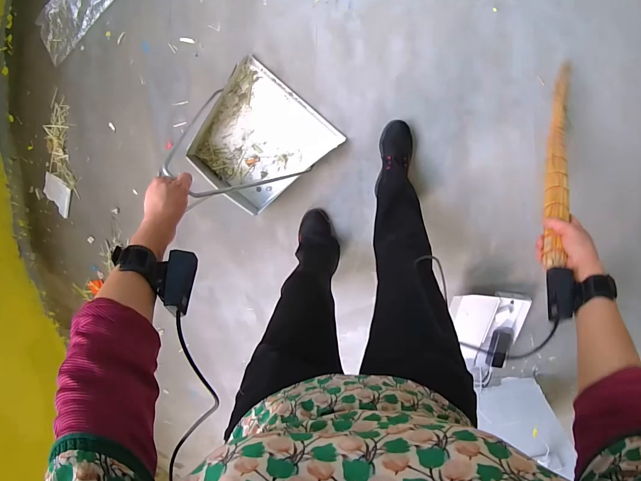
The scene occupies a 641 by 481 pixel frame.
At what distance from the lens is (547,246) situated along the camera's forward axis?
17.85 inches

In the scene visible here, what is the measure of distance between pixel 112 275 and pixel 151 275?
1.81 inches

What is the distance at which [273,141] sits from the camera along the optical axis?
38.95 inches

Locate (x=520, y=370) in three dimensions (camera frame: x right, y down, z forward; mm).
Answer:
(766, 523, 1247)

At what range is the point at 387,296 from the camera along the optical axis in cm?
63.8

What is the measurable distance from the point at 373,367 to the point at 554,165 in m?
0.49

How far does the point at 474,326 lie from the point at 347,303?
0.41 meters

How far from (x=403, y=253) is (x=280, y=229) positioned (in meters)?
0.52

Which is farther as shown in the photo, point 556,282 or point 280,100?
point 280,100

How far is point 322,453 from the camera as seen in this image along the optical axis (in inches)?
8.17

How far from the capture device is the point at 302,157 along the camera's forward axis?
1.00 m

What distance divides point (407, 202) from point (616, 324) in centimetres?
55.0

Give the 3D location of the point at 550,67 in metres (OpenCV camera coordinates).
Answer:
(0.655, -0.528, 0.864)

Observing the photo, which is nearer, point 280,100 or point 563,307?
point 563,307

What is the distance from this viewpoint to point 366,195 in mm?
1041

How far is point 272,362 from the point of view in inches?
19.68

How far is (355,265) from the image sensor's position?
3.814ft

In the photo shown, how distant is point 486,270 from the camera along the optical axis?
3.741 ft

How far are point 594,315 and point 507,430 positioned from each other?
0.77 metres

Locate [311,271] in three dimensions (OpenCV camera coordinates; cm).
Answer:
(-1.7, 5.6, 68.3)
